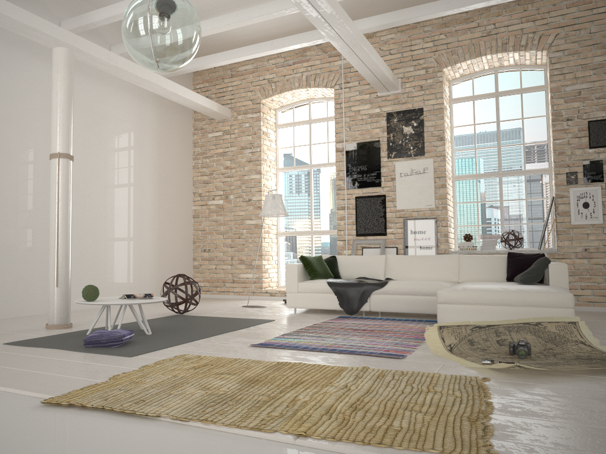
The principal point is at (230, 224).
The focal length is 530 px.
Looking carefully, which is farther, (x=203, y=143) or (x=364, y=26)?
(x=203, y=143)

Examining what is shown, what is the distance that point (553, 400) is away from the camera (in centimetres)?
270

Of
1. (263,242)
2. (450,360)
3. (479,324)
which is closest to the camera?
(450,360)

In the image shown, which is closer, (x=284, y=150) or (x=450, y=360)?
(x=450, y=360)

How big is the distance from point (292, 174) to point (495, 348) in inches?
258

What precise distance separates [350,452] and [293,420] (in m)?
0.39

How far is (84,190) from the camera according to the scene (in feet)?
26.5

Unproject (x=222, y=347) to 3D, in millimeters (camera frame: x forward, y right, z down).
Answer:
(4412, -67, 1030)

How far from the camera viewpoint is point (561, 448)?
6.60ft

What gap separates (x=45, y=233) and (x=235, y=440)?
5883mm

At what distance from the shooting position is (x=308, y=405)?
8.54 ft

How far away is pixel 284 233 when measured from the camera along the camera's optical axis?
10272 mm

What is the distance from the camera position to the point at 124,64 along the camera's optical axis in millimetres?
7627

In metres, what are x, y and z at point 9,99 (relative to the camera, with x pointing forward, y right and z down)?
(6.98, -2.92, -1.65)

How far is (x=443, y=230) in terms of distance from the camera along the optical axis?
26.9 ft

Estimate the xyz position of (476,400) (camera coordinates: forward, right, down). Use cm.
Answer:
(269, 125, 90)

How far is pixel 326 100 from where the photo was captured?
395 inches

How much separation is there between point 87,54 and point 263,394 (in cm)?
571

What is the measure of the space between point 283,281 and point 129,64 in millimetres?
4986

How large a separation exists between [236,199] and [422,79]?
3.86 meters

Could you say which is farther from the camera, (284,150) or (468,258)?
(284,150)

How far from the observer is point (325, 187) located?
32.6 ft

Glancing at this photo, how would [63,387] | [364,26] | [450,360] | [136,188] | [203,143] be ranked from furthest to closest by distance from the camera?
[203,143]
[136,188]
[364,26]
[450,360]
[63,387]
